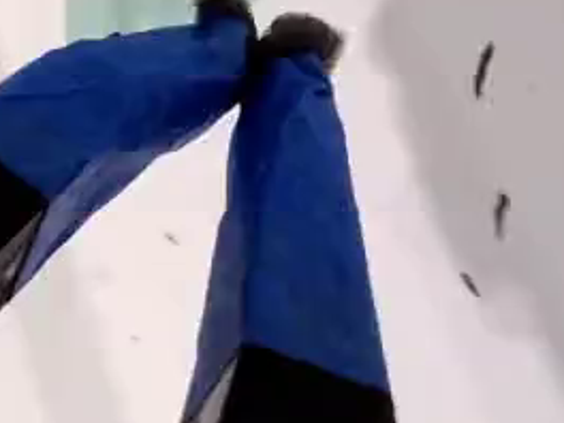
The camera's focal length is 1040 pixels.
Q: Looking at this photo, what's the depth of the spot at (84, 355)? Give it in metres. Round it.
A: I'd estimate 0.34 m.
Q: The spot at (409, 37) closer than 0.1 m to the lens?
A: No
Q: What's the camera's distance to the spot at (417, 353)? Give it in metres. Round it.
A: The camera is 0.26 m from the spot at (417, 353).
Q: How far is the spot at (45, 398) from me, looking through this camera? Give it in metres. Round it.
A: 0.35 m.
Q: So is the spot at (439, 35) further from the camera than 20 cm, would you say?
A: Yes
